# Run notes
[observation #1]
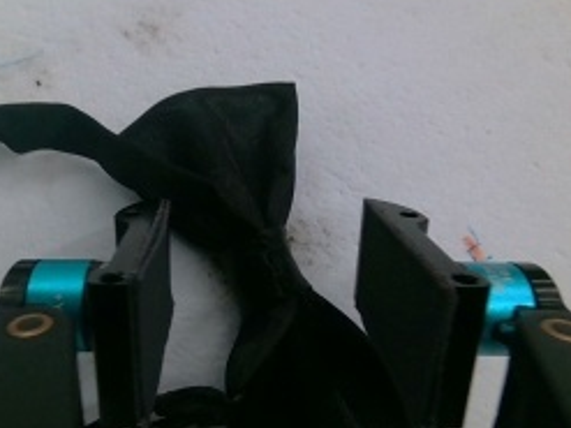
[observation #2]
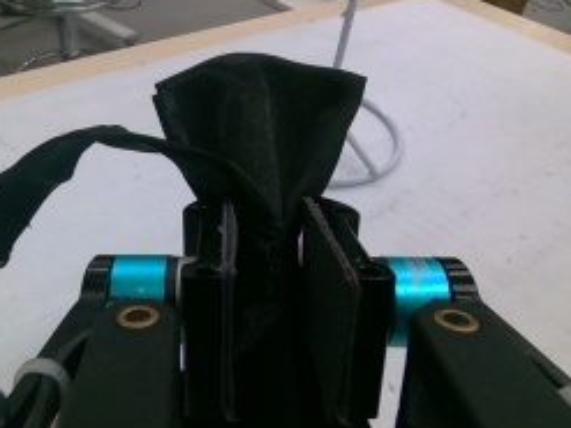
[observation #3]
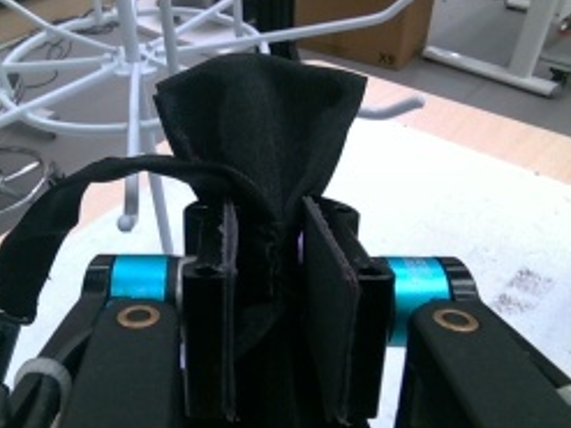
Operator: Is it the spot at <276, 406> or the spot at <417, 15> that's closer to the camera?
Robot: Between the spot at <276, 406> and the spot at <417, 15>, the one more in the foreground is the spot at <276, 406>.
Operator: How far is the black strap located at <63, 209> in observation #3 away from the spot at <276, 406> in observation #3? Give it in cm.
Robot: The black strap located at <63, 209> in observation #3 and the spot at <276, 406> in observation #3 sit about 5.4 centimetres from each other.
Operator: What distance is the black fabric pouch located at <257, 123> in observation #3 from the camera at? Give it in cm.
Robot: The z-distance from the camera to the black fabric pouch located at <257, 123> in observation #3 is 10.8 centimetres.
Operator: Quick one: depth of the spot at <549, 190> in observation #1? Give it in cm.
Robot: The spot at <549, 190> in observation #1 has a depth from the camera of 14.9 centimetres.
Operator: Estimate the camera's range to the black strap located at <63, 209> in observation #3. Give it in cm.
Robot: Seen from the camera, the black strap located at <63, 209> in observation #3 lies at a depth of 9.3 centimetres.
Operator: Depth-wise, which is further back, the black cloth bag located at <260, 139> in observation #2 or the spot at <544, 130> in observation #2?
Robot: Between the black cloth bag located at <260, 139> in observation #2 and the spot at <544, 130> in observation #2, the more distant from the lens is the spot at <544, 130> in observation #2.
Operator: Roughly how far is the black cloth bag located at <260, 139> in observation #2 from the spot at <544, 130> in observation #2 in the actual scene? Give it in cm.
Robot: A straight line from the black cloth bag located at <260, 139> in observation #2 to the spot at <544, 130> in observation #2 would be 39.0 centimetres long.
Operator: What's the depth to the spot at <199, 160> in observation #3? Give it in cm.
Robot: Measured from the camera, the spot at <199, 160> in observation #3 is 10.4 centimetres away.
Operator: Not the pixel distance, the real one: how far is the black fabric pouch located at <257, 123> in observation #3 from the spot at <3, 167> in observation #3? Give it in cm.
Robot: Straight-line distance, the black fabric pouch located at <257, 123> in observation #3 to the spot at <3, 167> in observation #3: 165.9 centimetres.
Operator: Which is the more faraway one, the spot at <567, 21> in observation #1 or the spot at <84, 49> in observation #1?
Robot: Checking the spot at <567, 21> in observation #1 against the spot at <84, 49> in observation #1, the farther from the camera turns out to be the spot at <567, 21> in observation #1.
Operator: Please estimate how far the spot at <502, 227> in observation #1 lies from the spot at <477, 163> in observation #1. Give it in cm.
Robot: The 3D distance between the spot at <502, 227> in observation #1 and the spot at <477, 163> in observation #1 comes to 1.9 centimetres.
